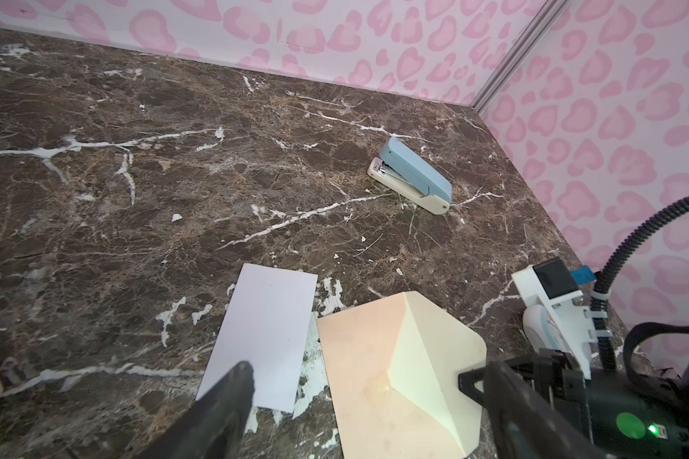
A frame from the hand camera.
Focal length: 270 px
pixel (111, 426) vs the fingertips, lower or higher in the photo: Lower
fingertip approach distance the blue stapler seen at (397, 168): 0.370 metres
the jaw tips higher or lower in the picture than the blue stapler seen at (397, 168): Lower
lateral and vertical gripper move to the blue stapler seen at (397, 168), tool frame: Right 0.054 metres, then down 0.037 metres
